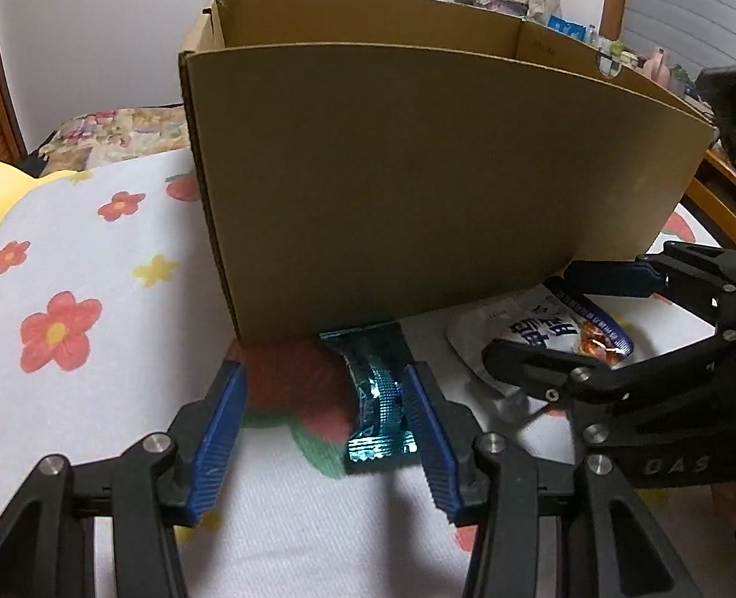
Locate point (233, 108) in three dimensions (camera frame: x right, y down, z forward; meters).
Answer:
(-0.030, -0.044, 0.074)

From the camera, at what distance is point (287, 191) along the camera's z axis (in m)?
0.098

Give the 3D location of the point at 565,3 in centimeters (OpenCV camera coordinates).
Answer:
(111.9, -151.5, 131.6)

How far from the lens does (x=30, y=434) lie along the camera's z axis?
0.105 m

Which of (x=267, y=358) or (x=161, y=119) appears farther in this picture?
(x=161, y=119)

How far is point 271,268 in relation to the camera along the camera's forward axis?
12.1 cm

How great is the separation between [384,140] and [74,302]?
175 millimetres

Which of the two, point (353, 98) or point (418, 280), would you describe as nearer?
point (353, 98)

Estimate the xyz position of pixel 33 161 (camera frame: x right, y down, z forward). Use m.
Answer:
(-0.899, -0.361, 0.662)

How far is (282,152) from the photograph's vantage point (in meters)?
0.088

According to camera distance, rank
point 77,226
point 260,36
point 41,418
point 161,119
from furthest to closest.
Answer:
point 161,119, point 260,36, point 77,226, point 41,418

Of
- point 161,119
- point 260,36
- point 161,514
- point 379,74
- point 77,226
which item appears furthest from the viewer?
point 161,119

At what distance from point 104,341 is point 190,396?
5.5cm

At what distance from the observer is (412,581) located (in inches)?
4.02

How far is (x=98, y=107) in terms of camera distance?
136.7cm

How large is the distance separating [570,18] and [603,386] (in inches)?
85.87

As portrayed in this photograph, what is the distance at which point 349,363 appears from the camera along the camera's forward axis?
0.144m

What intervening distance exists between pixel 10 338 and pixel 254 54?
0.630 ft

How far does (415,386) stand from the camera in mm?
106

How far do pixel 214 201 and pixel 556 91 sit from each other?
110mm

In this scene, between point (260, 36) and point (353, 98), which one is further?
point (260, 36)

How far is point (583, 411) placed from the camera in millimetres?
96

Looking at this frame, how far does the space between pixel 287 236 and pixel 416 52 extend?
65 mm
